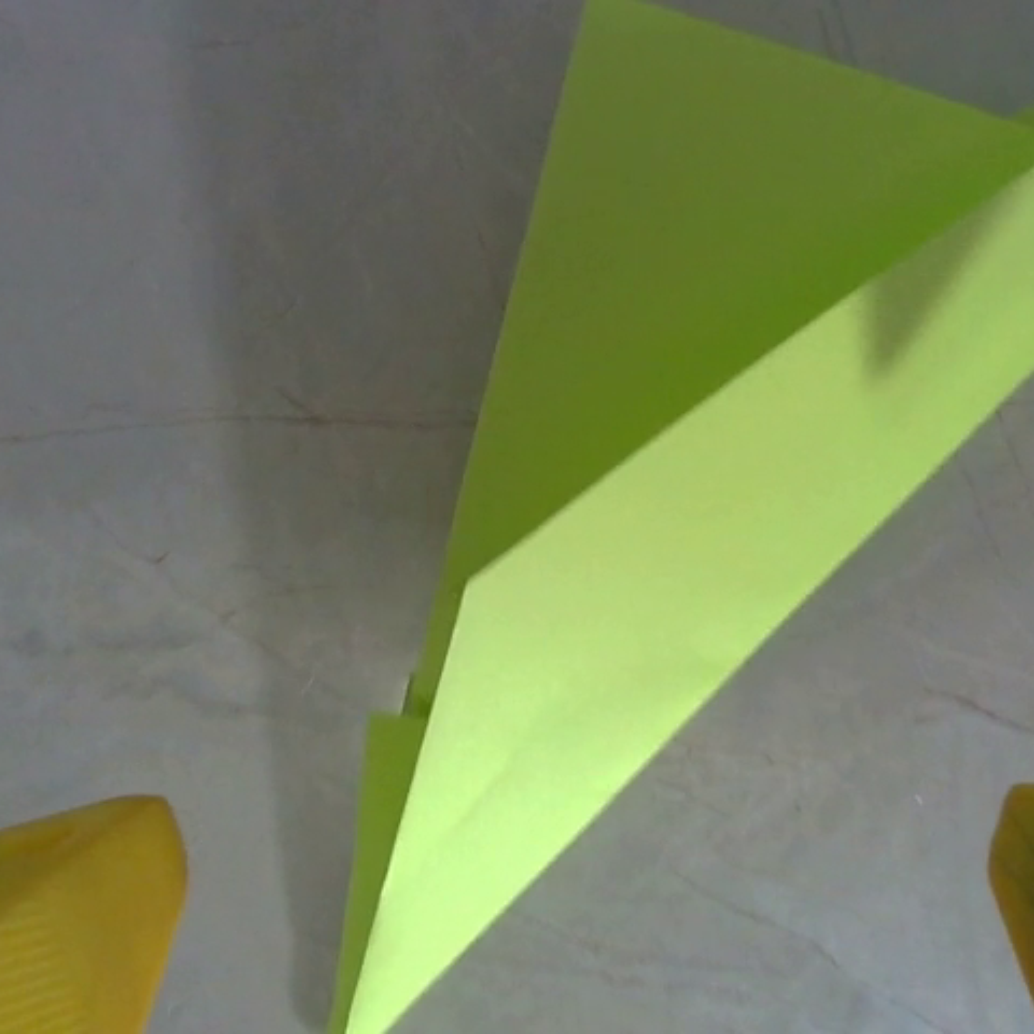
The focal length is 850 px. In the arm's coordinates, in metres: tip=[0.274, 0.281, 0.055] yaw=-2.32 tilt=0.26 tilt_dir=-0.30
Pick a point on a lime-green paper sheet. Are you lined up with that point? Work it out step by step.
Lime-green paper sheet: pixel (647, 543)
Where the gripper would land: (605, 732)
Gap right in the picture ≈ 0.006 m
Gap up in the picture ≈ 0.030 m
Picture right, in the arm's axes = (cos(yaw), sin(yaw)) = (cos(-2.32), sin(-2.32)) = (-0.681, -0.732)
Picture up, in the arm's axes = (-sin(yaw), cos(yaw)) = (0.732, -0.681)
Move = gap right · picture right + gap up · picture up = 0.006 · (-0.681, -0.732) + 0.030 · (0.732, -0.681) = (0.018, -0.025) m
New position = tip + move = (0.274, 0.281) + (0.018, -0.025) = (0.292, 0.256) m
Distance to move = √(0.018² + (-0.025)²) = 0.031 m
Lined up (within 0.02 m)? 0.031 ≥ 0.02, so no
